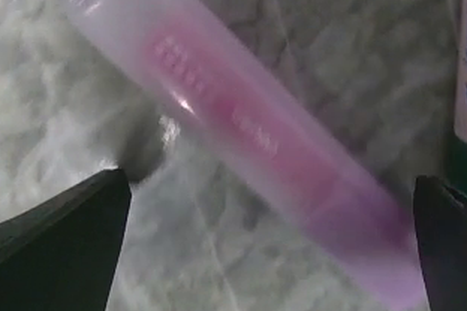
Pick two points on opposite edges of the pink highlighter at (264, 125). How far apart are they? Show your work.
Actual size ~ 2.2 cm
Edge pixels: (226, 164), (293, 97)
Size in pixels = sqrt((293 - 226)**2 + (164 - 97)**2) = 95 px
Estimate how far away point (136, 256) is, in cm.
16.6
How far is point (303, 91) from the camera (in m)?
0.14
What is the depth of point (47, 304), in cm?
10.2
